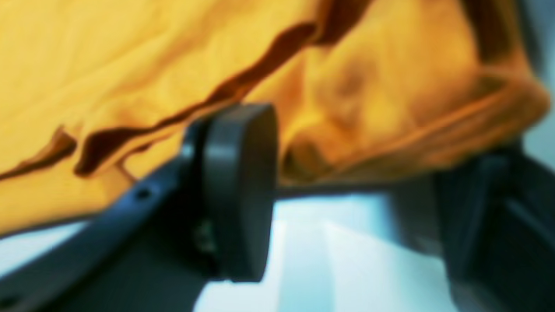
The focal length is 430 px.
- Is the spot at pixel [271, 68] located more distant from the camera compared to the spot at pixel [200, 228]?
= yep
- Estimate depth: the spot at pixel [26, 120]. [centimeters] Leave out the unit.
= 28.6
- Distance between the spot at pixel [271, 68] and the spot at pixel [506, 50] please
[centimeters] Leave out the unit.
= 7.3
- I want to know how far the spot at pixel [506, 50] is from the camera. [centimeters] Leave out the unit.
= 10.1
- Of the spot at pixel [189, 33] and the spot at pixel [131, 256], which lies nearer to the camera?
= spot at pixel [131, 256]
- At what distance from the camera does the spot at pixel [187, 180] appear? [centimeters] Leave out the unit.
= 8.8
